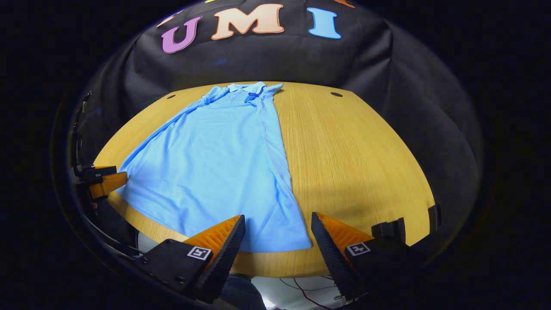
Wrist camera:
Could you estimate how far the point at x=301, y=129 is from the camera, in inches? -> 11.6 inches.
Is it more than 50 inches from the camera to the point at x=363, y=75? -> No.
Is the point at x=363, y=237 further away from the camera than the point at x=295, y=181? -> No.
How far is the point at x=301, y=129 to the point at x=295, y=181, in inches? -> 5.8 inches.
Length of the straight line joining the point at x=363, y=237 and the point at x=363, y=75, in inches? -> 34.3 inches.
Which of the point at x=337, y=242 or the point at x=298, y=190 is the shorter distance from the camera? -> The point at x=337, y=242.
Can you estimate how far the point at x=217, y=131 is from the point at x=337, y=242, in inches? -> 12.0 inches.
